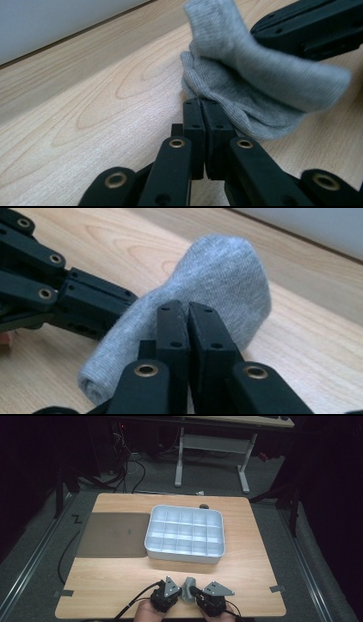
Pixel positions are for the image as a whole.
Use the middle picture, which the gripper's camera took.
Work out how far the sock located at (224, 269) is from the camera's viewpoint. (in inches) Digits only. 3.7
Work out how far the point at (251, 291) is from the camera's viewpoint. (in inches) Digits only. 4.0
Work out how far the point at (139, 277) is from the camera's viewpoint. (in inches) Digits only. 7.0
Work out how far the point at (325, 402) is from the camera's viewpoint. (in inches) Digits only. 5.0
Work out how far the point at (349, 338) is from the camera's viewpoint. (in inches) Digits only. 5.7
Work out how far the point at (245, 339) is from the camera's viewpoint. (in inches) Digits only. 4.6
Is the camera closer to the point at (118, 237) than to the point at (112, 311)? (Y/N) N
